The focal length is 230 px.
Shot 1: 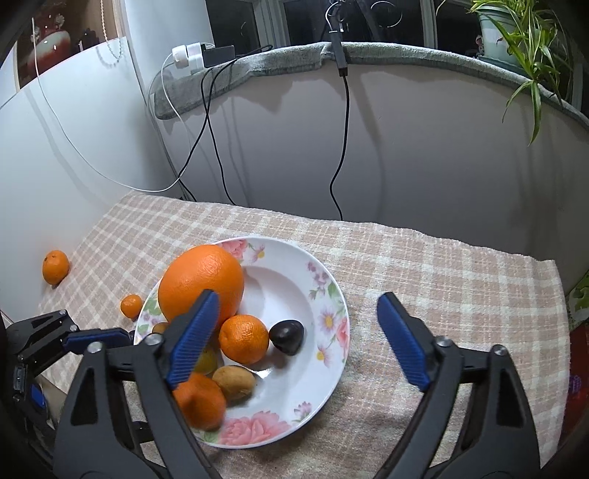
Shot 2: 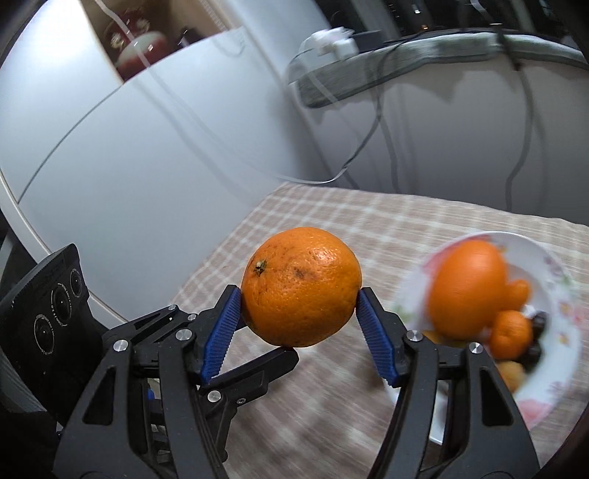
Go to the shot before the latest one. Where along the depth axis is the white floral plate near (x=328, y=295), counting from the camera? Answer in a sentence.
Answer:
I'd say 16.2 centimeters.
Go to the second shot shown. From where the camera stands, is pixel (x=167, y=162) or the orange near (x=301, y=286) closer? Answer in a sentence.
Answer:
The nearer one is the orange near (x=301, y=286).
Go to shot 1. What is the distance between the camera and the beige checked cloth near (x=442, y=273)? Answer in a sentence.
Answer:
The camera is 18.6 centimeters from the beige checked cloth near (x=442, y=273).
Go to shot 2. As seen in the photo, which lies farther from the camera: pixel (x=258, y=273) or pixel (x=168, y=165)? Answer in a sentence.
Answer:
Pixel (x=168, y=165) sits farther back.
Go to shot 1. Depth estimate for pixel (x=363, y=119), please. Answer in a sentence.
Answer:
That's 29.8 centimeters.
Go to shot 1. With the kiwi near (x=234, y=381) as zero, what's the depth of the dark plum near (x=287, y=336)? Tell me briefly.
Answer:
Roughly 2.4 centimeters farther from the camera.
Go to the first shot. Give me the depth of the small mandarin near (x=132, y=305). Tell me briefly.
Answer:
Roughly 19.1 centimeters.
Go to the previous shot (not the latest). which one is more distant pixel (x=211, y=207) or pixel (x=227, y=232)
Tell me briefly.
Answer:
Looks like pixel (x=211, y=207).
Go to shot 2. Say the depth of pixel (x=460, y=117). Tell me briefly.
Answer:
Close to 26.6 centimeters.
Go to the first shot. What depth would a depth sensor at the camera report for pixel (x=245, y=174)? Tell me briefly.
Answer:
Approximately 47.8 centimeters.
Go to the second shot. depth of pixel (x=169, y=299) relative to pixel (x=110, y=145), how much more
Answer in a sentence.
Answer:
I'd say 13.9 centimeters.
